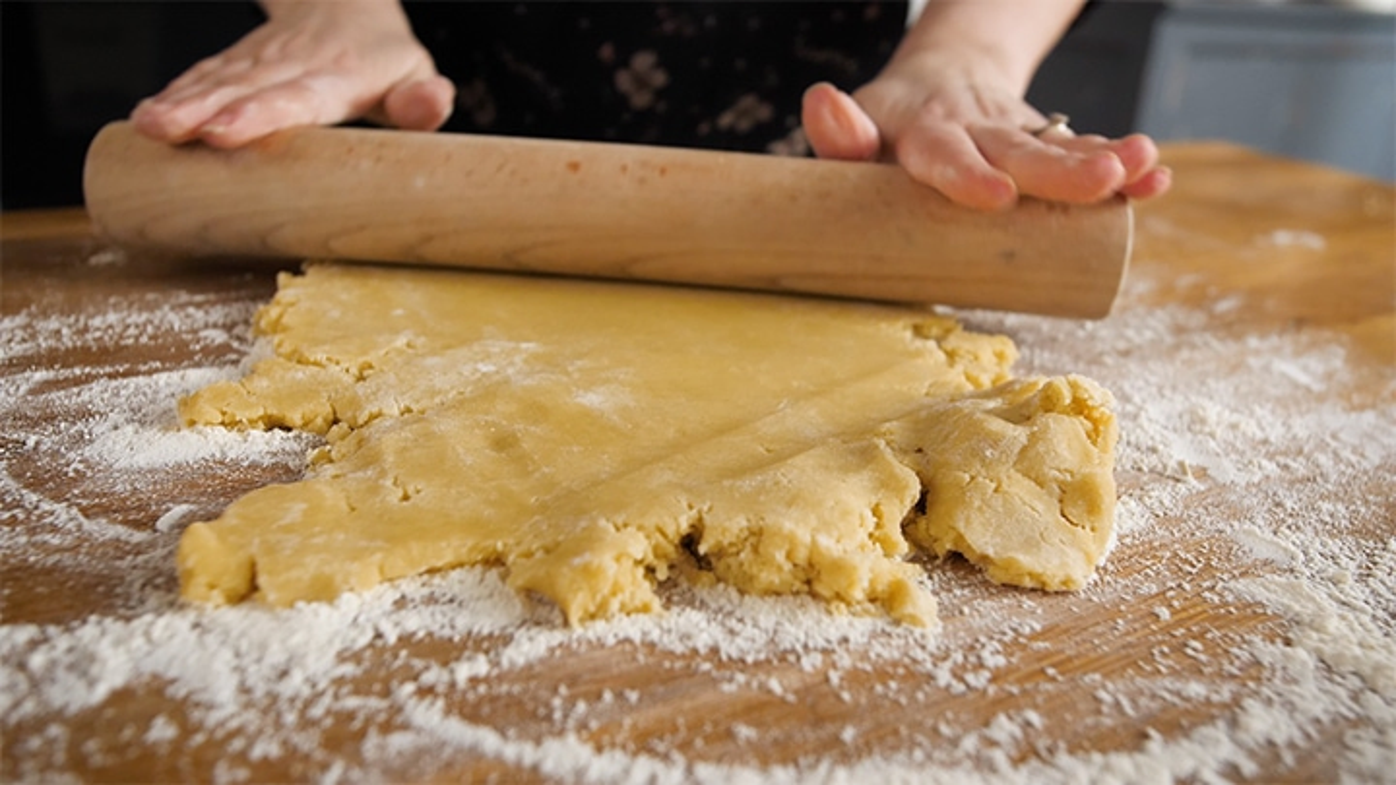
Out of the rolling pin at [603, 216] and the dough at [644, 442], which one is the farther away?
rolling pin

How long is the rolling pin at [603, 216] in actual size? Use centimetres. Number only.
42.6

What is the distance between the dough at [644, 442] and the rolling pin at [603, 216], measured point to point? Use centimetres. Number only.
13.7

